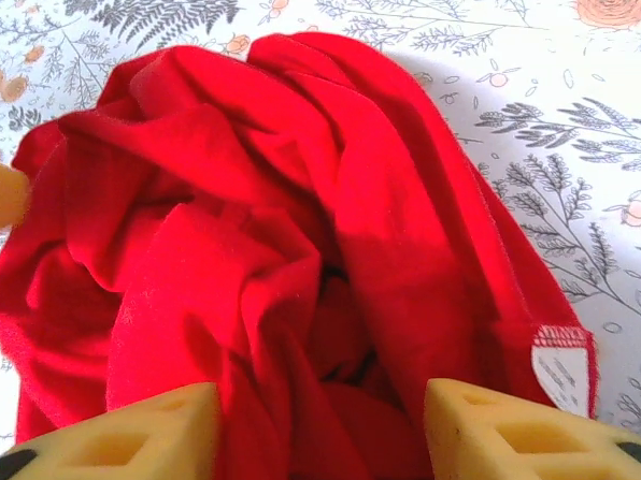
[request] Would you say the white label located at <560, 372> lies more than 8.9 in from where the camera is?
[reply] nope
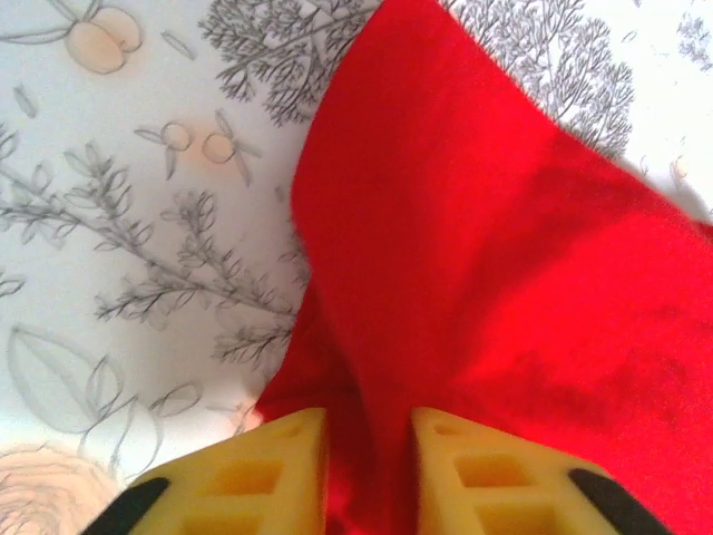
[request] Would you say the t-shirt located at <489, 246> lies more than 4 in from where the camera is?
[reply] yep
